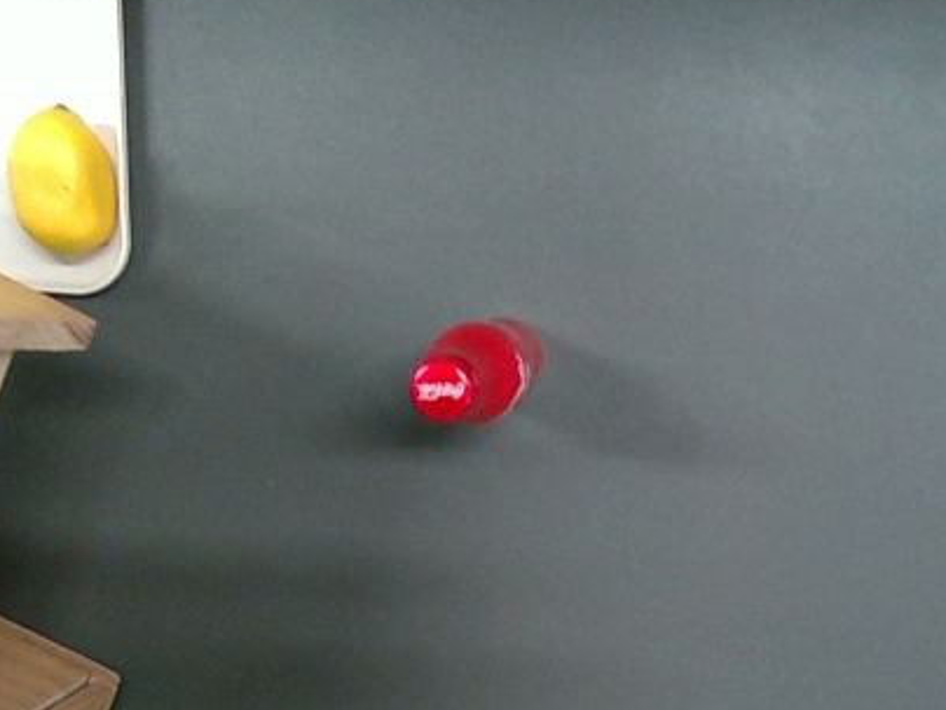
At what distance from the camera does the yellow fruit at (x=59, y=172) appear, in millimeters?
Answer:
About 512 mm
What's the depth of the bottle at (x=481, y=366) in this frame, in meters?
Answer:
About 0.410 m
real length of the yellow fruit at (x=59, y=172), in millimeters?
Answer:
About 83 mm
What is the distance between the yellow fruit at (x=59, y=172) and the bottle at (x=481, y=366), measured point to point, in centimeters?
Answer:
About 30.2 cm
